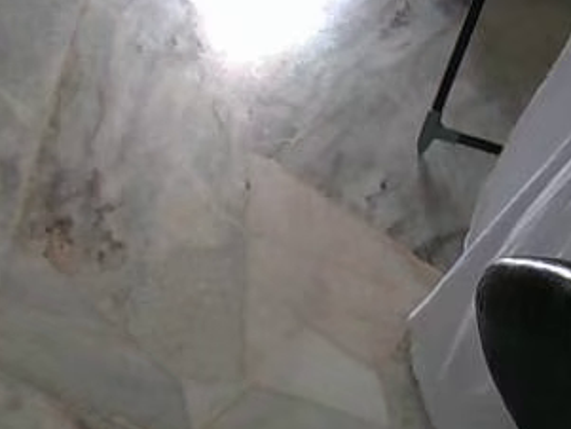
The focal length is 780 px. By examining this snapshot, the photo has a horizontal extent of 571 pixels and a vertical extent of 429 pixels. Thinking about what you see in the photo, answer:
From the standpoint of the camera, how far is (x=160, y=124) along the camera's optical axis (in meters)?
1.19

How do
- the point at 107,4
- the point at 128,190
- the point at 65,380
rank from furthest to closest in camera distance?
the point at 107,4 → the point at 128,190 → the point at 65,380

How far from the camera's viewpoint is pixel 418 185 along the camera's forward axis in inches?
48.99

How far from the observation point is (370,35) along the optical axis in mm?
1525

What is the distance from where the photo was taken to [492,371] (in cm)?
10.7

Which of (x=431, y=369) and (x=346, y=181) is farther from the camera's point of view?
(x=346, y=181)

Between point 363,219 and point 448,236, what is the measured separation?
131 millimetres

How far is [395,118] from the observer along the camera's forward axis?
135.0 cm

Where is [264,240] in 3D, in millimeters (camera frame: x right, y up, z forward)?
(-31, -37, 1078)

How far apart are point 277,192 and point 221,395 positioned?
360mm

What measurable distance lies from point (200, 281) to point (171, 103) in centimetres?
36.2

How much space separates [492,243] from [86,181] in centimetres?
55.2

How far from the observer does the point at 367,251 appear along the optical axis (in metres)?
1.11

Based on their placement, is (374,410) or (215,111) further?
(215,111)

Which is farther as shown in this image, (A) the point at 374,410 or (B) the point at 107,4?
(B) the point at 107,4

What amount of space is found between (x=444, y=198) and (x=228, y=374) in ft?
1.63

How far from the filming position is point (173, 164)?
113.9cm

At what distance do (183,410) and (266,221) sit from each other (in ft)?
1.08

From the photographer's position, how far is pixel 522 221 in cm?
77.6

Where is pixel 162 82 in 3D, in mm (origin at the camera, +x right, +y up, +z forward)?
(-205, 218, 1266)

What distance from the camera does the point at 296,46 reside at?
1.43m

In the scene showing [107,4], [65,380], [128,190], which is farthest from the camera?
[107,4]

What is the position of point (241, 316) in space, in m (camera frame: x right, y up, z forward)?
(-0.057, -0.129, 0.977)
